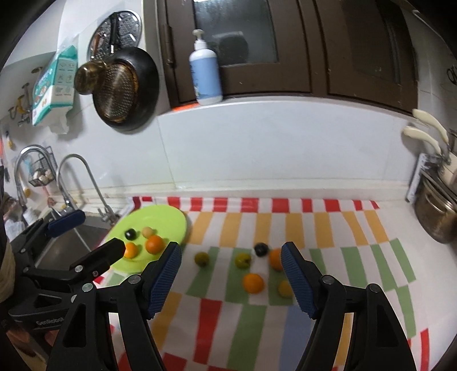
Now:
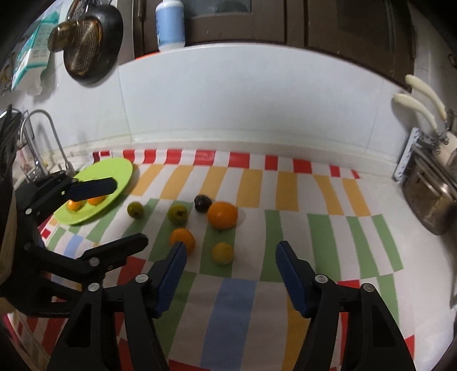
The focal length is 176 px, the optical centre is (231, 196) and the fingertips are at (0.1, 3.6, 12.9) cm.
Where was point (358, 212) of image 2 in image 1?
[378, 239]
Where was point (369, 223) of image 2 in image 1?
[388, 247]
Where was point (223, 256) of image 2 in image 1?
[288, 290]
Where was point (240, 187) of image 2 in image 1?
[286, 230]
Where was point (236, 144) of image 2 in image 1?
[276, 192]
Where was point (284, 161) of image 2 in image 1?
[317, 202]
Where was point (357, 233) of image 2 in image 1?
[379, 258]
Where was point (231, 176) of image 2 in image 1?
[277, 222]
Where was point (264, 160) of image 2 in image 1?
[301, 204]
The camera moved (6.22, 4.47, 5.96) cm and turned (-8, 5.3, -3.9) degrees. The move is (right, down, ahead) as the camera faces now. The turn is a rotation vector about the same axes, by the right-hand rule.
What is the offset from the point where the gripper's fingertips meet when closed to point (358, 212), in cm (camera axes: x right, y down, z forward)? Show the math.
Same point in image 1: (378, 239)
Lens distortion: too large to triangulate
Depth by eye ≈ 24.7 cm
Right of the camera ≈ 22.0 cm
Down from the camera ≈ 2.8 cm
From the fingertips = (right, down, depth) − fingertips = (22.0, 2.8, 24.7) − (0.1, 3.6, 12.9) = (21.9, -0.8, 11.8) cm
Between the fingers? no
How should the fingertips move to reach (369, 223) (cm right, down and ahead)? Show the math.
Same point in image 1: (388, 247)
Lens distortion: too large to triangulate
Depth by eye ≈ 22.6 cm
Right of the camera ≈ 23.3 cm
Down from the camera ≈ 4.6 cm
From the fingertips = (right, down, depth) − fingertips = (23.3, 4.6, 22.6) − (0.1, 3.6, 12.9) = (23.2, 1.0, 9.7) cm
Between the fingers? no
